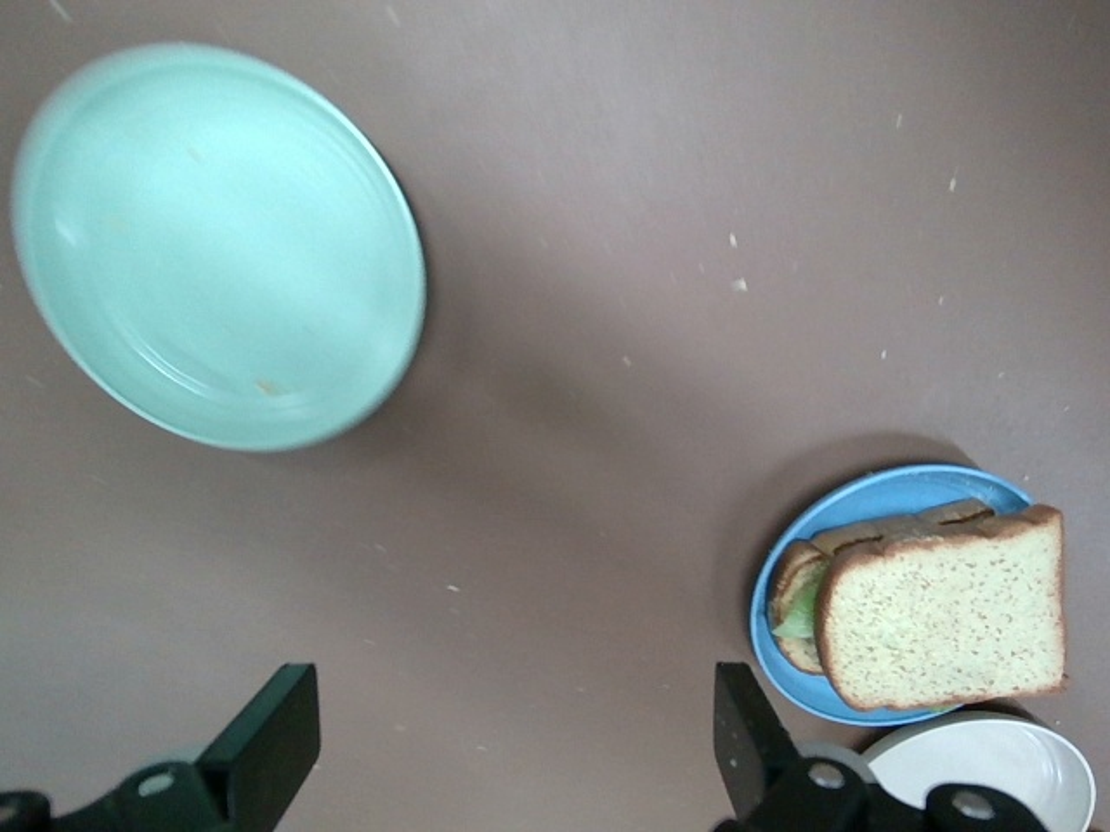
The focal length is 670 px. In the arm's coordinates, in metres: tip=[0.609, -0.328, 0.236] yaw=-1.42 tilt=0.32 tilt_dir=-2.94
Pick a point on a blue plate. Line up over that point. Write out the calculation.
Blue plate: at (217, 243)
Where the gripper would land: (534, 364)
Gap right in the image ≈ -0.166 m
Gap up in the image ≈ 0.073 m
Image right, in the arm's axes = (cos(yaw), sin(yaw)) = (cos(-1.42), sin(-1.42)) = (0.150, -0.989)
Image up, in the arm's axes = (-sin(yaw), cos(yaw)) = (0.989, 0.150)
Move = gap right × image right + gap up × image up = -0.166 × (0.150, -0.989) + 0.073 × (0.989, 0.150) = (0.047, 0.175) m
Target = tip + move = (0.609, -0.328) + (0.047, 0.175) = (0.656, -0.153) m
Length of the move = √(0.047² + 0.175²) = 0.181 m
Lined up before moving (within 0.02 m)? 0.181 ≥ 0.02, so no
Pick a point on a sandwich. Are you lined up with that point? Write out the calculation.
Sandwich: at (930, 607)
Where the gripper would land: (534, 364)
Gap right in the image ≈ 0.222 m
Gap up in the image ≈ -0.126 m
Image right, in the arm's axes = (cos(yaw), sin(yaw)) = (cos(-1.42), sin(-1.42)) = (0.150, -0.989)
Image up, in the arm's axes = (-sin(yaw), cos(yaw)) = (0.989, 0.150)
Move = gap right × image right + gap up × image up = 0.222 × (0.150, -0.989) + (-0.126) × (0.989, 0.150) = (-0.091, -0.238) m
Target = tip + move = (0.609, -0.328) + (-0.091, -0.238) = (0.518, -0.566) m
Length of the move = √((-0.091)² + (-0.238)²) = 0.255 m
Lined up (within 0.02 m)? 0.255 ≥ 0.02, so no
